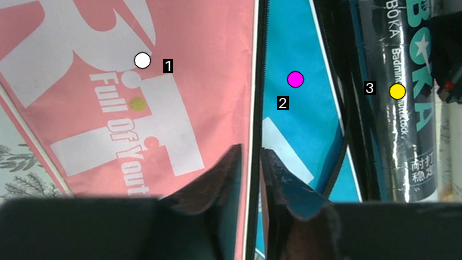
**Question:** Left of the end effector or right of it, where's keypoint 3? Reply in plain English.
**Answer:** From what I can see, right.

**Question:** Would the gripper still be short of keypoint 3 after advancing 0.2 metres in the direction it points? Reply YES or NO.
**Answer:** NO.

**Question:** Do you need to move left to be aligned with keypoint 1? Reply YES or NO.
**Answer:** YES.

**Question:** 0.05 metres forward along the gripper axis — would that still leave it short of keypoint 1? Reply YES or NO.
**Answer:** YES.

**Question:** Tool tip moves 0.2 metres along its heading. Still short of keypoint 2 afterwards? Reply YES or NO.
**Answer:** NO.

